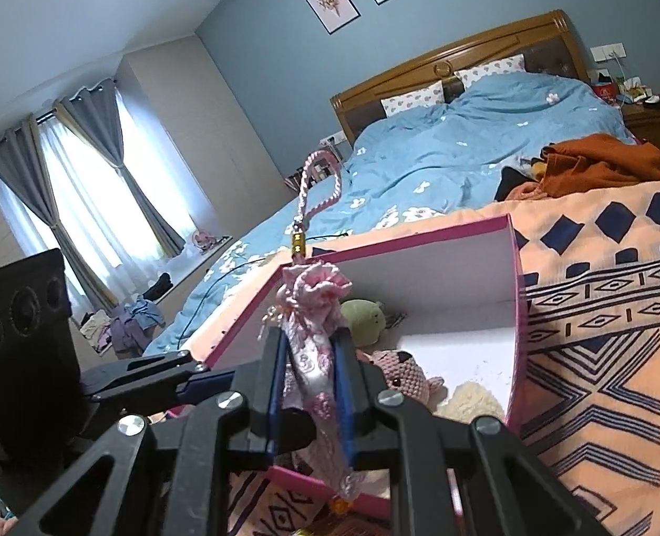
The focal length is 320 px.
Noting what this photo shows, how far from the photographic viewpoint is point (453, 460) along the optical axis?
0.064 metres

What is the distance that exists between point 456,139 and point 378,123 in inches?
31.65

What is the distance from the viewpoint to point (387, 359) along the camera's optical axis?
0.258m

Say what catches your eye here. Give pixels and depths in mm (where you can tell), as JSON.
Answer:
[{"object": "pink knitted plush", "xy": [403, 374], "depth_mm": 247}, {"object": "blue duvet", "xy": [477, 148], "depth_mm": 1080}, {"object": "orange patterned blanket", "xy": [635, 374]}, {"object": "cream plush", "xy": [468, 400], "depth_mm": 208}]

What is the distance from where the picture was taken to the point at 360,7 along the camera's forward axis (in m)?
1.643

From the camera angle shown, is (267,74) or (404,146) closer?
(404,146)

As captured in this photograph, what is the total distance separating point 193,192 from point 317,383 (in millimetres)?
2717

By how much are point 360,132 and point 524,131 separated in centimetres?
141.9

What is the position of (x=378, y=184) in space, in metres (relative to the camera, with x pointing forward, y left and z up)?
(1.312, -0.206, 0.346)

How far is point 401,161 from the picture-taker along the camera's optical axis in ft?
4.303

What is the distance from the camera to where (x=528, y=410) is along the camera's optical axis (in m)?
0.206

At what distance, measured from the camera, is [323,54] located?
80.04 inches

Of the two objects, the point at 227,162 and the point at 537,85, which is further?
the point at 227,162

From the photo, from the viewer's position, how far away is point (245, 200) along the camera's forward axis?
274.1 centimetres

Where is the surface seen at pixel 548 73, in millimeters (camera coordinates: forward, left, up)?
(1239, -1241, 1049)

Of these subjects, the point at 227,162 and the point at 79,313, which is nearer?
the point at 79,313

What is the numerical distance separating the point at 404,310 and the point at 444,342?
0.242 ft

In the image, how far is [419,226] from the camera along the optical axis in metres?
0.532
